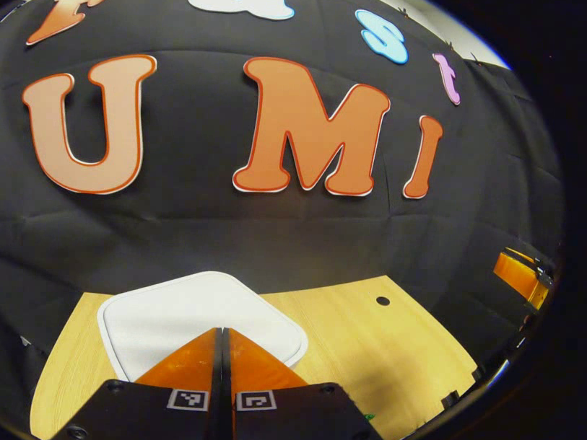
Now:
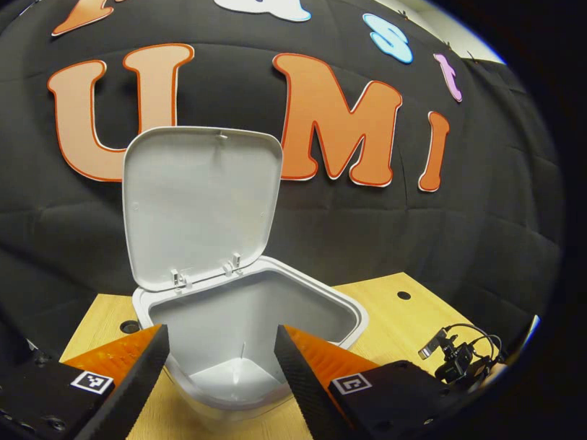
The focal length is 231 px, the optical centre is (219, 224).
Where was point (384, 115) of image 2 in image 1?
[368, 121]
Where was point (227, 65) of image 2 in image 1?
[195, 73]
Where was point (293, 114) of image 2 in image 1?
[264, 124]
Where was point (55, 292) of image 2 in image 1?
[44, 292]
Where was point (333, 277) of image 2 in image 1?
[310, 281]
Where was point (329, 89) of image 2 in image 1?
[306, 95]
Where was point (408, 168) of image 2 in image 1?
[392, 176]
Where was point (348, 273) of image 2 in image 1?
[325, 278]
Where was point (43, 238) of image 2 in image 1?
[29, 244]
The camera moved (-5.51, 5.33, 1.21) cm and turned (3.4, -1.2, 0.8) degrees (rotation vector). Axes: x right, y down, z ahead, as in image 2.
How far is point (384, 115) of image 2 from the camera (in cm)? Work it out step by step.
In image 1: (368, 121)
Lens distortion: too large to triangulate
Depth: about 39.7 cm
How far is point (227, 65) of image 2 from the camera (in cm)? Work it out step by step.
In image 1: (195, 73)
Lens distortion: too large to triangulate
Depth: about 34.0 cm
